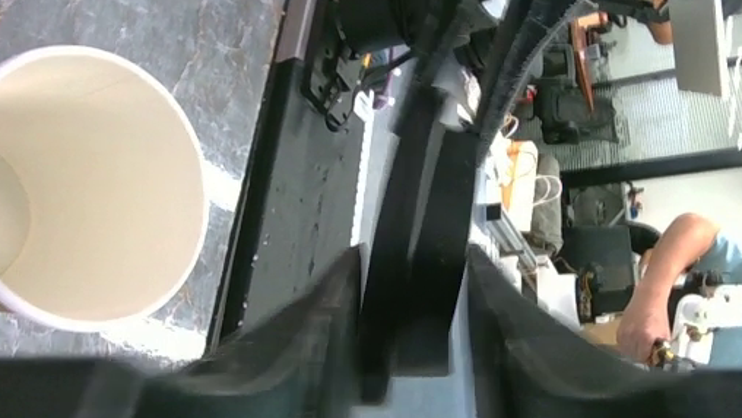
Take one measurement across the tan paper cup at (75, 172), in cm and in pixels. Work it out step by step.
True size ≈ 8.4 cm
Edges: (75, 47), (75, 329)
Apparent size = 329 - 47 = 282 px
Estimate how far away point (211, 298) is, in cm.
33.9
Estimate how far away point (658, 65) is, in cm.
403.3
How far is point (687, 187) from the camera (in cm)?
408.7
